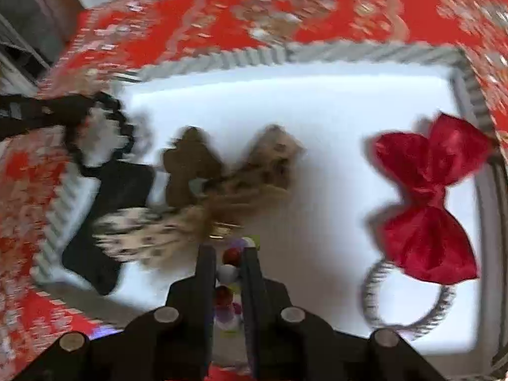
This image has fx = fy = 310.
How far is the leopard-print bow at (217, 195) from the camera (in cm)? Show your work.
True size ≈ 14.6 cm
Endpoints: (108, 255), (301, 150)
Size in the image = √((301 - 108)² + (255 - 150)²) = 220 px
Depth = focal length · true size / size in the image = 310 · 14.6 / 220 = 20.6 cm
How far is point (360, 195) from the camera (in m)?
0.185
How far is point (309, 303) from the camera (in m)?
0.165
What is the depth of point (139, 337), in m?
0.064
